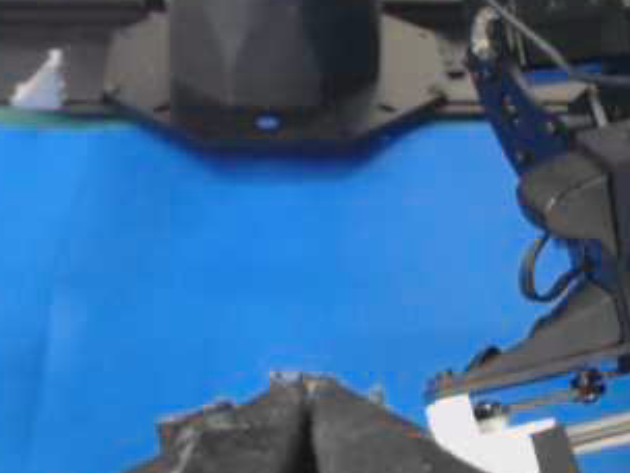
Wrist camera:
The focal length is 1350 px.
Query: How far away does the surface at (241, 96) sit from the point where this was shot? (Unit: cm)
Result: Around 76.7 cm.
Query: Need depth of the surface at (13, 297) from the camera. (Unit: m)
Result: Approximately 0.643 m.
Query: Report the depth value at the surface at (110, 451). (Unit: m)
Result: It's 0.547 m away.
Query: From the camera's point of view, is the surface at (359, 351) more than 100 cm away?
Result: no
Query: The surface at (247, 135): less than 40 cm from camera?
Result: no
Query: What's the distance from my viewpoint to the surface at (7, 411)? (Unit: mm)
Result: 570 mm from the camera.
